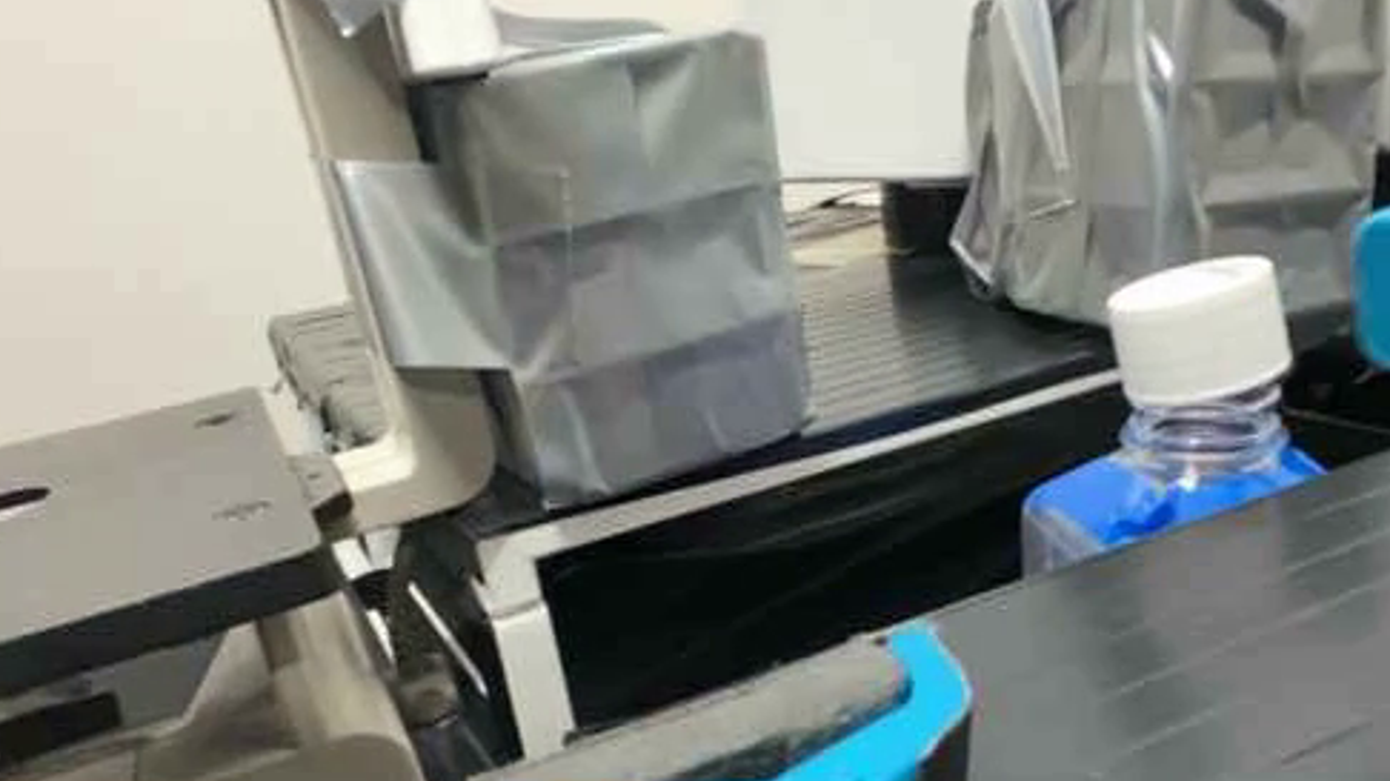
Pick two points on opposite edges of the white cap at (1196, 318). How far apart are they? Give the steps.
True span ≈ 3.3 cm
Opposite edges: (1186, 268), (1213, 396)
Span in pixels = √((1213 − 1186)² + (396 − 268)²) = 131 px
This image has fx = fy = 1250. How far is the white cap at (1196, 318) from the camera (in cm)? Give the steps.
Distance = focal length × true span / span in pixels = 1250 × 3.3 / 131 = 31.5 cm
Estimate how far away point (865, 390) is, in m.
0.412
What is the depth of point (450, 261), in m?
0.315
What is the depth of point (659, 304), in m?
0.335
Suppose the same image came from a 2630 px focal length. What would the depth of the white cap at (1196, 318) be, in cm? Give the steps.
Distance = focal length × true span / span in pixels = 2630 × 3.3 / 131 = 66.3 cm
